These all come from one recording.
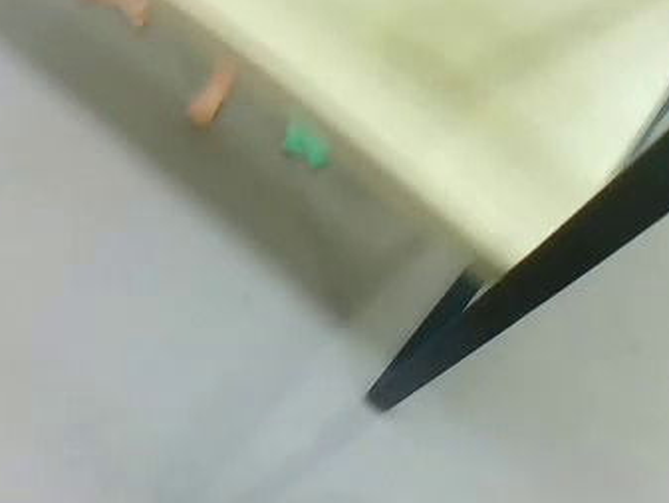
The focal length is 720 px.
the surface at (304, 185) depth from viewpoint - 344mm
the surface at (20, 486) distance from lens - 277mm
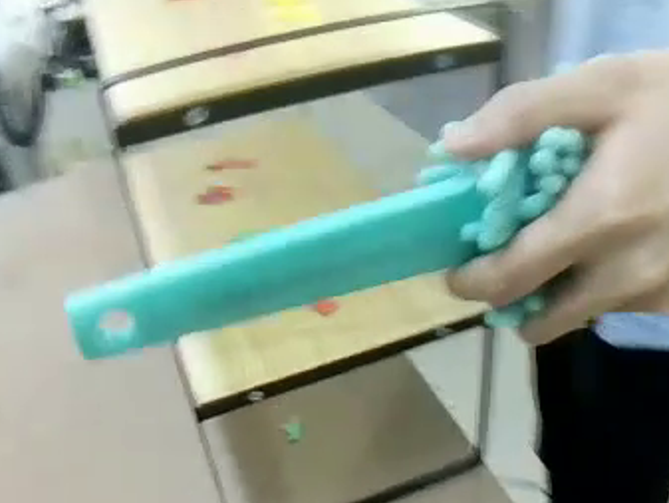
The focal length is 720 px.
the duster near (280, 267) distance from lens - 235mm
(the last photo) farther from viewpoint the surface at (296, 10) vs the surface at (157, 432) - the surface at (157, 432)
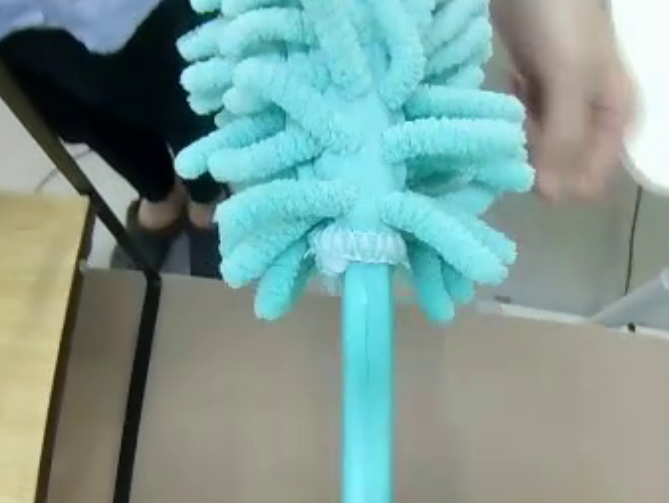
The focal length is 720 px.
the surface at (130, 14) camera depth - 557mm
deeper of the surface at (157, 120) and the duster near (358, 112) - the surface at (157, 120)
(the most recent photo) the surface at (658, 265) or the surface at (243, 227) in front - the surface at (243, 227)
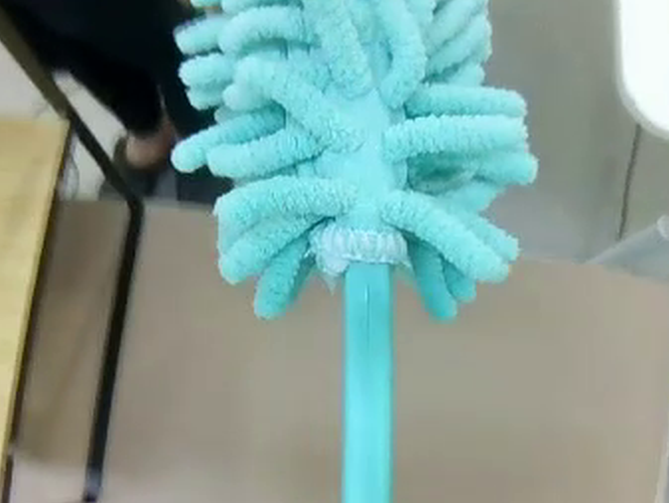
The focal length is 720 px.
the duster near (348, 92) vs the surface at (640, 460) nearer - the duster near (348, 92)
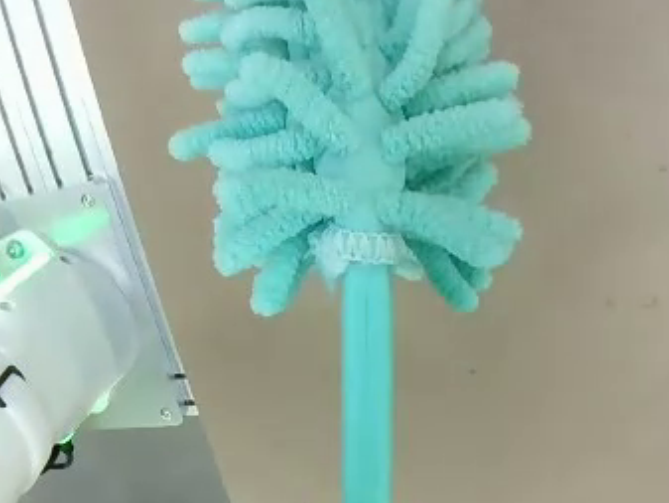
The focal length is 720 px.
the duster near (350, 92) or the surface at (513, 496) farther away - the surface at (513, 496)
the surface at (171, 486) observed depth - 1605mm
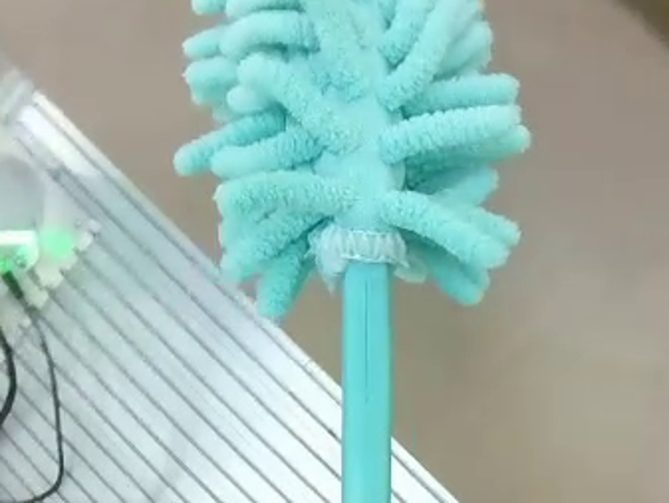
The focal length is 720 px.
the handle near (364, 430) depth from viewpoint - 124mm
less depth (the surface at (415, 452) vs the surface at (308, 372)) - the surface at (415, 452)
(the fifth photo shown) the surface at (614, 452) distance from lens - 426mm
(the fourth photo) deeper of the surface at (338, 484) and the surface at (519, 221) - the surface at (519, 221)
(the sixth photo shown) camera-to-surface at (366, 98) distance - 128mm
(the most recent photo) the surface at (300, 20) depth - 129mm
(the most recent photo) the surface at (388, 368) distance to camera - 126mm
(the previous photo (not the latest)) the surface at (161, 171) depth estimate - 390mm
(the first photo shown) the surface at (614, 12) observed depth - 202mm
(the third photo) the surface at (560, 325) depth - 503mm
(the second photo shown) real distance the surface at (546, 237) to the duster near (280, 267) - 89mm
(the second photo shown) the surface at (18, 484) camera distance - 581mm
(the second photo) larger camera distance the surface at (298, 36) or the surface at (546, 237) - the surface at (298, 36)
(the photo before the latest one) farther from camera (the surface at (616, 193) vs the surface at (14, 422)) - the surface at (14, 422)
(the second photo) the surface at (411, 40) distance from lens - 366mm
